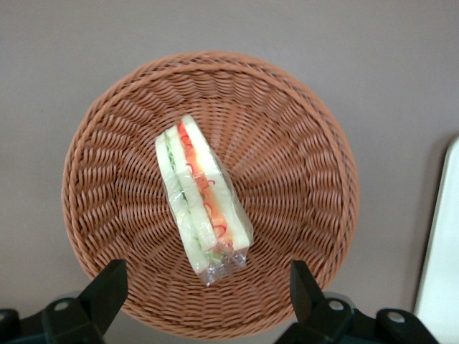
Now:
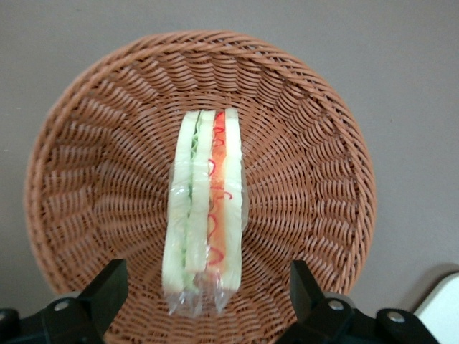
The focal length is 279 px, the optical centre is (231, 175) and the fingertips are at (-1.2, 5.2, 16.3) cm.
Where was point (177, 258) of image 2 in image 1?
[194, 245]
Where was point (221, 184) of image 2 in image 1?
[202, 177]
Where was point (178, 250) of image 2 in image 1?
[192, 240]
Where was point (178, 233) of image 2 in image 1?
[186, 228]
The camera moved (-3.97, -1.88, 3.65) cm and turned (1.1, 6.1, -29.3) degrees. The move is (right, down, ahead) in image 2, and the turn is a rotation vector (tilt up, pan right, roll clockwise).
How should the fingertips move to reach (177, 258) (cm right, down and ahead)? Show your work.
Same point in image 1: (194, 245)
Lens distortion: small
With the camera's turn undone = (194, 245) rotated by (-1.1, -6.1, 29.3) degrees = (132, 217)
Parallax in x = 132 - 177 = -45 px
Pixels from centre = 132 - 231 = -99 px
Depth = (focal length · move right - pixels from centre · move ahead) / parallax = (279 · (-3.97) - (-99) · 3.65) / (-45) = (-1107.63 - (-361.35)) / (-45) = -746.28 / (-45) = 16.6 cm
Right of the camera = (x - centre x) · depth / focal length = (177 - 231) · 16.6 / 279 = -3.2 cm
Down from the camera = (y - centre y) · depth / focal length = (258 - 175) · 16.6 / 279 = 4.9 cm
From the fingertips = (right, down, depth) - fingertips = (-3.2, 4.9, 16.6) - (-1.2, 5.2, 16.3) = (-2.0, -0.3, 0.3) cm
Would the fingertips close on that exact spot? maybe
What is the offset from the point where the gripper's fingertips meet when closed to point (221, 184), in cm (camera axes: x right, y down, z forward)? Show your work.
Same point in image 1: (202, 177)
Lens distortion: small
With the camera's turn undone = (202, 177) rotated by (-1.1, -6.1, 29.3) degrees = (174, 160)
Parallax in x = 174 - 221 = -47 px
Pixels from centre = 174 - 231 = -57 px
Depth = (focal length · move right - pixels from centre · move ahead) / parallax = (279 · (-3.97) - (-57) · 3.65) / (-47) = (-1107.63 - (-208.05)) / (-47) = -899.58 / (-47) = 19.1 cm
Right of the camera = (x - centre x) · depth / focal length = (221 - 231) · 19.1 / 279 = -0.7 cm
Down from the camera = (y - centre y) · depth / focal length = (184 - 175) · 19.1 / 279 = 0.6 cm
From the fingertips = (right, down, depth) - fingertips = (-0.7, 0.6, 19.1) - (-1.2, 5.2, 16.3) = (0.5, -4.6, 2.8) cm
Would the fingertips close on that exact spot? no
